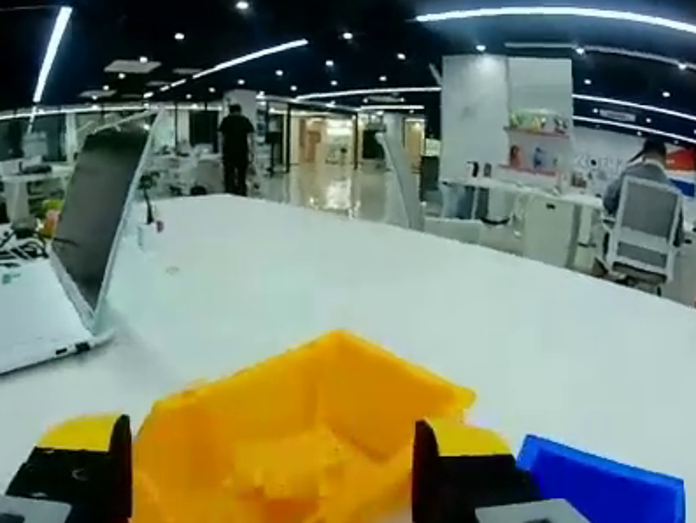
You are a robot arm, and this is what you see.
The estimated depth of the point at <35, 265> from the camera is 47 centimetres.
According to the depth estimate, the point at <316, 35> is 388 centimetres from the camera.
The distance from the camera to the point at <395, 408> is 22 centimetres.
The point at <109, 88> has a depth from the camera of 416 centimetres.
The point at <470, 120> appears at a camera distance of 420 centimetres.
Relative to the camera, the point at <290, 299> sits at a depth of 50 centimetres.
